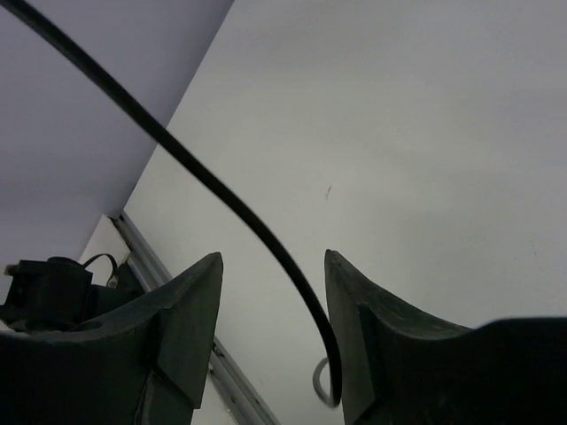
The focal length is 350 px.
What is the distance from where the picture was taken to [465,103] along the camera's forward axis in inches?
10.42

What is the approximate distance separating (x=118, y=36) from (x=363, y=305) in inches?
27.34

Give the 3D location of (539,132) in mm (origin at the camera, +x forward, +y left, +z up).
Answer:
(223, -164, 53)

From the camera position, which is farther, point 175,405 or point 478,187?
point 478,187

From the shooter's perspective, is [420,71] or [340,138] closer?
[420,71]

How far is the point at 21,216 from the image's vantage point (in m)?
0.620

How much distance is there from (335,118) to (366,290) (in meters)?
0.284

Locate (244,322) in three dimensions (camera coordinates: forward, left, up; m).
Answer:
(0.344, 0.040, -0.106)

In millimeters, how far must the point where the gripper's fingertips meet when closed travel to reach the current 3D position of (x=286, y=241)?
193

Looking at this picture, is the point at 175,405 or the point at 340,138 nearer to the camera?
the point at 175,405

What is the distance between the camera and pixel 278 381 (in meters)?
0.292

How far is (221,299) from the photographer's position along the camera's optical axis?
0.377 metres

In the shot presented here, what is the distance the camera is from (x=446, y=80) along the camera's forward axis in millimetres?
283

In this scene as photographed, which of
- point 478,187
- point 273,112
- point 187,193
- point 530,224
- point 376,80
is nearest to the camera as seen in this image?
point 530,224

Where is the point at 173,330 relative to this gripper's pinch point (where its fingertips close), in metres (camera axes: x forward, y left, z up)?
(-0.065, 0.022, -0.009)

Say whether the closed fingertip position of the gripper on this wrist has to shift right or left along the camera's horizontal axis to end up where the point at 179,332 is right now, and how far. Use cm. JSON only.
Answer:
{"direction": "left", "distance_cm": 2.2}

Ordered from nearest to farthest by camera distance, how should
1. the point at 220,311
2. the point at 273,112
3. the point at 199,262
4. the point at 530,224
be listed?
the point at 199,262, the point at 530,224, the point at 220,311, the point at 273,112

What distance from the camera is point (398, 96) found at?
0.310 m

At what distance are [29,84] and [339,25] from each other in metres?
0.505

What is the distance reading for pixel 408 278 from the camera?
0.249 metres

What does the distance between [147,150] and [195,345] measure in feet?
2.212

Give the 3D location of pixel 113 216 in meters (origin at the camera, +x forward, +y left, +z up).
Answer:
(0.710, 0.350, -0.003)

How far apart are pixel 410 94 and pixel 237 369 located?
0.966 ft

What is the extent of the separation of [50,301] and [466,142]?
435mm

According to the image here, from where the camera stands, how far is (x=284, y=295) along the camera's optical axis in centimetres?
32.1

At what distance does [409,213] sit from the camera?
265 millimetres

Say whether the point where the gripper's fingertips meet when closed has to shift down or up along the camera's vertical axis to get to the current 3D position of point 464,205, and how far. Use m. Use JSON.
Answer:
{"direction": "up", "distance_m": 0.026}
